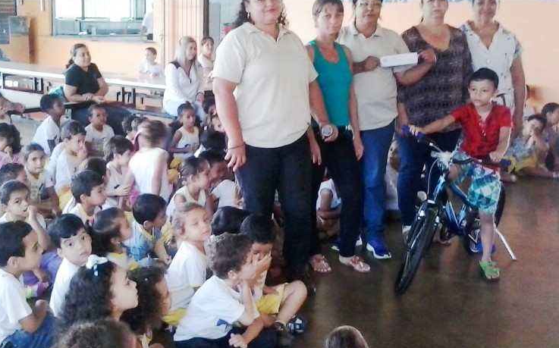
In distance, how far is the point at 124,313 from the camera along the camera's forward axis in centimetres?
238

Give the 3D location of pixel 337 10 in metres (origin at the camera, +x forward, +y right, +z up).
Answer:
(3.61, 0.29, 0.82)

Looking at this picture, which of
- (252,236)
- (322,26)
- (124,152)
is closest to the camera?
(252,236)

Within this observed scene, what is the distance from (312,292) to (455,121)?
47.1 inches

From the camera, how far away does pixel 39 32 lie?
13.0 meters

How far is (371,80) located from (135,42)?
863cm

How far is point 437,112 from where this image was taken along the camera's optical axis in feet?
13.7

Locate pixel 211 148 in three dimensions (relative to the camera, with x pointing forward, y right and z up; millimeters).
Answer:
(4745, -450, 172)

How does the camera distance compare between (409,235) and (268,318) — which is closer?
(268,318)

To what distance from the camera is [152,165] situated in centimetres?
422

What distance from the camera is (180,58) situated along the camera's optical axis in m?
6.93

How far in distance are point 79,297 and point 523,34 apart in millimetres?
6904

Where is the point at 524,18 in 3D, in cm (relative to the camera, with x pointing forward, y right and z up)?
(796, 266, 169)

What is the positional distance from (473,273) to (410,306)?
27.0 inches

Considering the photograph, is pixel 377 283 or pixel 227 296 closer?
pixel 227 296

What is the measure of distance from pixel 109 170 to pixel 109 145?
18 cm

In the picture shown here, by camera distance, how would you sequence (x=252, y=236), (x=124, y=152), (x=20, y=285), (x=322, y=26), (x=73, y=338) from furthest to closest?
(x=124, y=152) > (x=322, y=26) > (x=252, y=236) > (x=20, y=285) > (x=73, y=338)

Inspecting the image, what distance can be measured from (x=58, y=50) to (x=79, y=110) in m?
6.89

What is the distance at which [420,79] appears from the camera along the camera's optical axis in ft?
13.3

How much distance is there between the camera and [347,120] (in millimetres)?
3790

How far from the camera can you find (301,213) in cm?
350

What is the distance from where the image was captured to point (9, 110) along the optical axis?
6003 millimetres

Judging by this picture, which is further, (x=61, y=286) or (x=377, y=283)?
(x=377, y=283)
